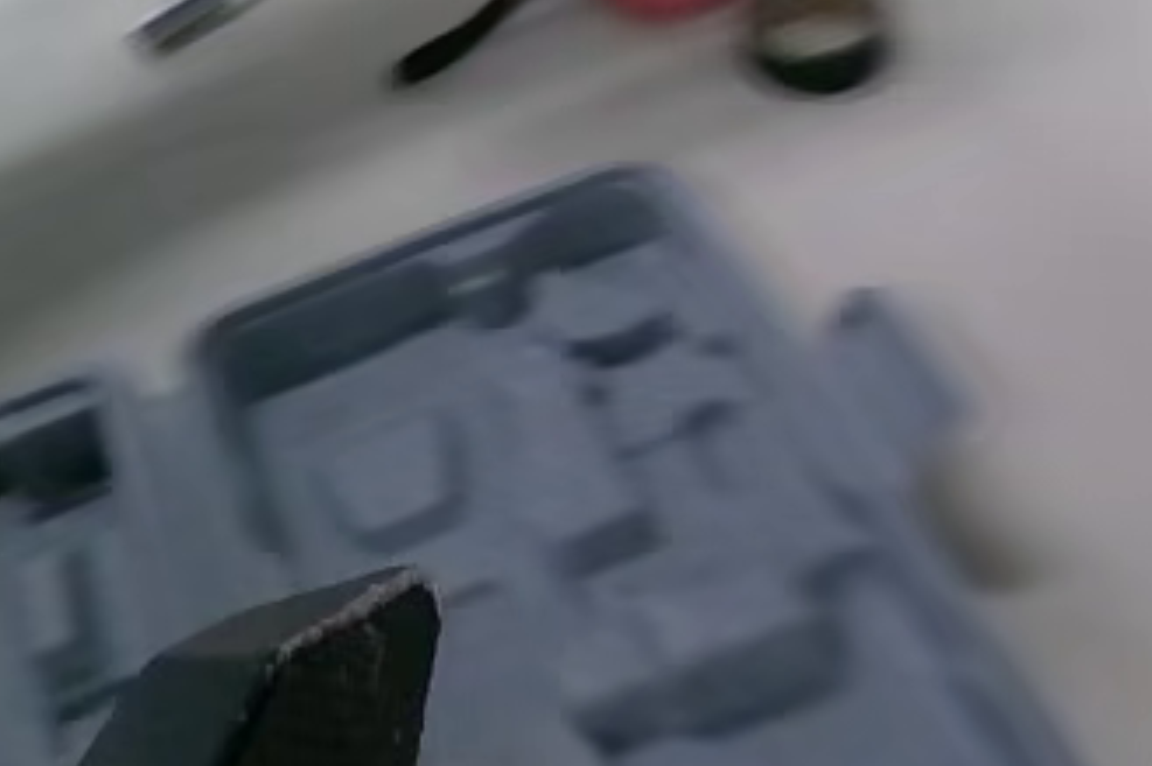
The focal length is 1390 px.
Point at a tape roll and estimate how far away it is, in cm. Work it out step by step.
Position in the image: (821, 33)
Opposite edges: (747, 33), (891, 33)
Apparent size = 891 - 747 = 144 px
True size ≈ 3.9 cm
Distance from the camera = focal length * true size / apparent size = 1390 * 3.9 / 144 = 37.6 cm
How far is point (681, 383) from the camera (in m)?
0.297
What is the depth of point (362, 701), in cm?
8.6
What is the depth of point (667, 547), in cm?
27.0
